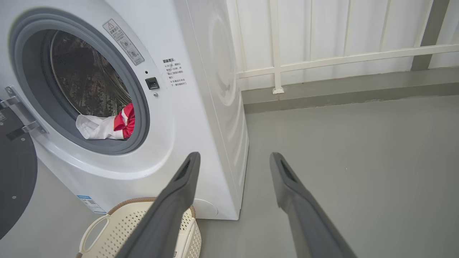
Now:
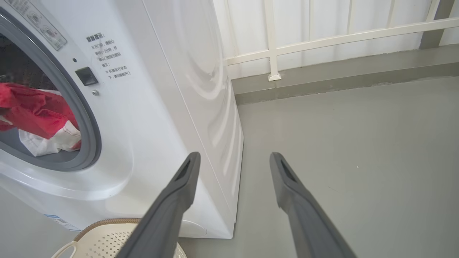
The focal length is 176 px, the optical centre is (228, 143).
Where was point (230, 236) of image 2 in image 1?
[236, 218]
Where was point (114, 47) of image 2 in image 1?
[180, 67]
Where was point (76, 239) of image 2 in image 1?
[109, 213]
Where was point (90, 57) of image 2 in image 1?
[162, 71]
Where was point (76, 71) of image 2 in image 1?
[146, 79]
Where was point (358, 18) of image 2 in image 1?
[354, 42]
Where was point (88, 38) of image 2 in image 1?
[164, 60]
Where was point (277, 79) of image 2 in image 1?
[280, 93]
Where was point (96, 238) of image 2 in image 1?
[125, 214]
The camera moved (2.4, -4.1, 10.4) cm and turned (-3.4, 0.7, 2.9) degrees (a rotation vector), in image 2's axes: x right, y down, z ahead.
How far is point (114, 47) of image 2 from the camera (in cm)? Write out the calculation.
Same point in image 1: (180, 67)
Lens distortion: small
Without the rotation = (180, 67) rotated by (3.4, -0.7, -2.9) degrees = (172, 57)
Shift in x = 172 − 114 = 58 px
Pixels from centre = 172 − 228 = -56 px
Depth = (focal length × move right − pixels from centre × move ahead) / shift = (176 × 2.4 − (-56) × 10.4) / 58 = (422.4 − (-582.4)) / 58 = 1004.8 / 58 = 17.3 cm
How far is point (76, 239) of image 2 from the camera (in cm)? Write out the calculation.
Same point in image 1: (109, 213)
Lens distortion: too large to triangulate
Depth by eye ≈ 40.6 cm
